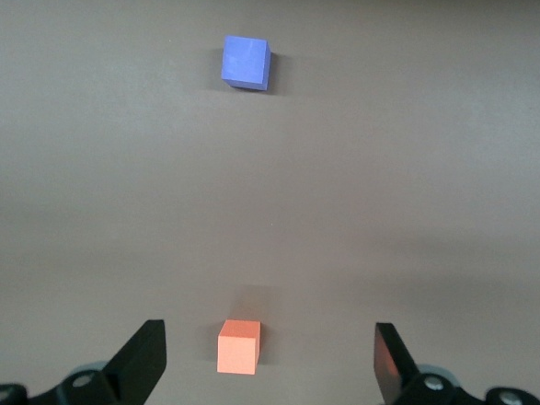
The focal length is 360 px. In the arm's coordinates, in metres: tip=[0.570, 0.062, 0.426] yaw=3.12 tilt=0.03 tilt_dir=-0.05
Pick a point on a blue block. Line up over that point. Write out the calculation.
Blue block: at (246, 55)
Going straight down, the gripper lands at: (295, 205)
Error right in the picture ≈ -0.065 m
Error up in the picture ≈ 0.224 m
Picture right, in the arm's axes = (cos(yaw), sin(yaw)) = (cos(3.12), sin(3.12)) = (-1.000, 0.022)
Picture up, in the arm's axes = (-sin(yaw), cos(yaw)) = (-0.022, -1.000)
Move = error right × picture right + error up × picture up = -0.065 × (-1.000, 0.022) + 0.224 × (-0.022, -1.000) = (0.060, -0.225) m
Target = tip + move = (0.570, 0.062) + (0.060, -0.225) = (0.630, -0.163) m
Distance to move = √(0.060² + (-0.225)²) = 0.233 m
Already lined up (within 0.02 m)? 0.233 ≥ 0.02, so no
